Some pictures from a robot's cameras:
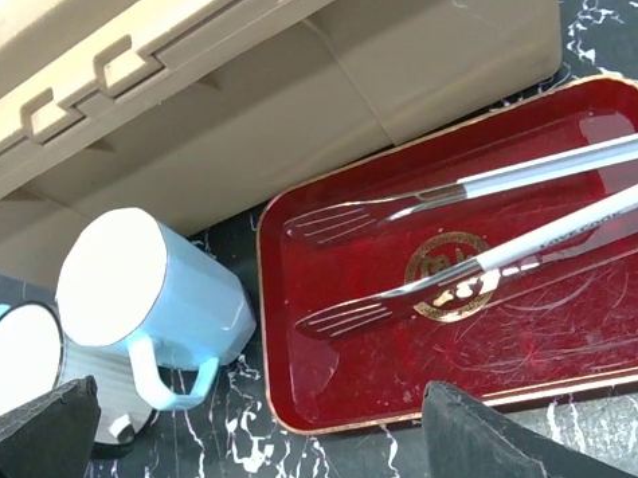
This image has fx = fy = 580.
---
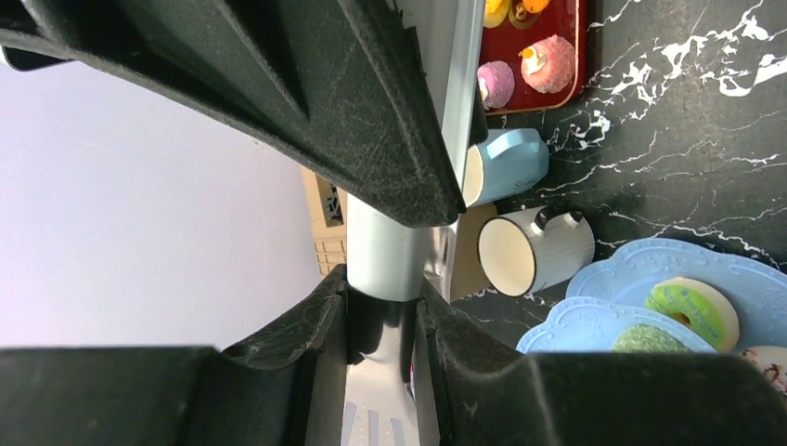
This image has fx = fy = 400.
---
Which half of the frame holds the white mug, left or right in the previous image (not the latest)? left
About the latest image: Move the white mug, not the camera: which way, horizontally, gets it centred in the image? left
